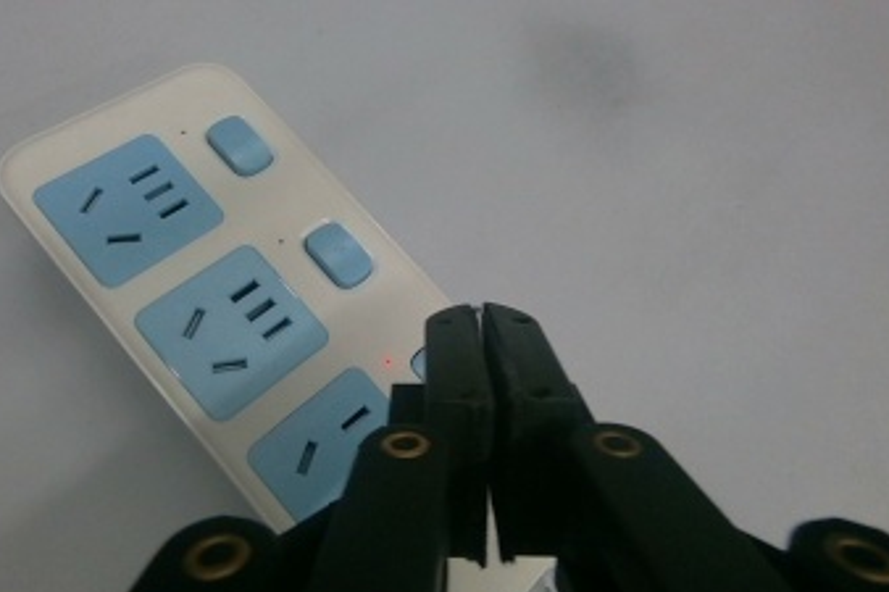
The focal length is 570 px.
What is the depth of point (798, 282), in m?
0.223
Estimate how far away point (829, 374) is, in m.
0.210
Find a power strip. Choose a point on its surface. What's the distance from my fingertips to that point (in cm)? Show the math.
Where the fingertips would meet: at (472, 354), depth ≈ 11.4 cm
Power strip: at (222, 327), depth ≈ 13.8 cm
Forward = object depth − fingertip depth = 13.8 − 11.4 = 2.4 cm
Right of the fingertips ≈ -5.8 cm
Down from the fingertips ≈ -0.5 cm
Distance = √(forward² + right² + down²) = √(2.4² + (-5.8)² + (-0.5)²) = 6.3 cm
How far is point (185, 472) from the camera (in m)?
0.152
